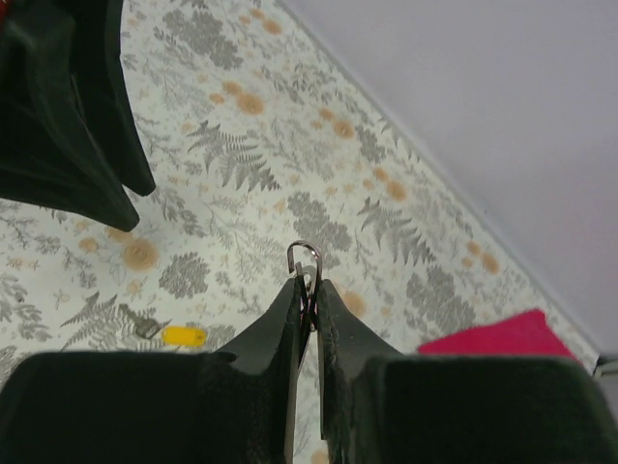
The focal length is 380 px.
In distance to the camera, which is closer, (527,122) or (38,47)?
(38,47)

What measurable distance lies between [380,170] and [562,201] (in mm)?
307

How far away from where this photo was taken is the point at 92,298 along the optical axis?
0.418 m

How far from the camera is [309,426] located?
10.8 cm

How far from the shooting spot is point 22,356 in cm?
37.3

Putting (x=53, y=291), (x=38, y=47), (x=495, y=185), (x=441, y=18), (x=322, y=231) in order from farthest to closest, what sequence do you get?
(x=495, y=185), (x=441, y=18), (x=322, y=231), (x=53, y=291), (x=38, y=47)

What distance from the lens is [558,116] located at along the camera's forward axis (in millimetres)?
571

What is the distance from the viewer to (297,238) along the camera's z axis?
1.808 feet

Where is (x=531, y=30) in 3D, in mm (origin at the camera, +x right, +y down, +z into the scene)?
(321, -291, 542)

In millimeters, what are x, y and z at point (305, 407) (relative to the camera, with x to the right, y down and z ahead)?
(-1, 45, 97)

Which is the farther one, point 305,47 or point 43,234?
point 305,47

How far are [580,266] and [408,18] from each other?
0.529 metres

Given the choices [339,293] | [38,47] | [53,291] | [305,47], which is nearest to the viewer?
[38,47]

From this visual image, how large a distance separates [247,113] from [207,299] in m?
0.317

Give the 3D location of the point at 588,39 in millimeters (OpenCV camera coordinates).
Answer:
(375, -259, 504)

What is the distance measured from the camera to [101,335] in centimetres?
40.6

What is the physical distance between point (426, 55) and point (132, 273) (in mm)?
590

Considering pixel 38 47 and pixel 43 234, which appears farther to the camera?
pixel 43 234

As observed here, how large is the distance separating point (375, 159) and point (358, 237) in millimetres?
174

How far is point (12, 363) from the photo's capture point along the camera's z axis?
14.48 inches

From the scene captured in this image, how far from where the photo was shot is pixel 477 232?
0.700m

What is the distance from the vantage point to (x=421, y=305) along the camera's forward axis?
57.9 centimetres

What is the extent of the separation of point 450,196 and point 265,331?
693 mm
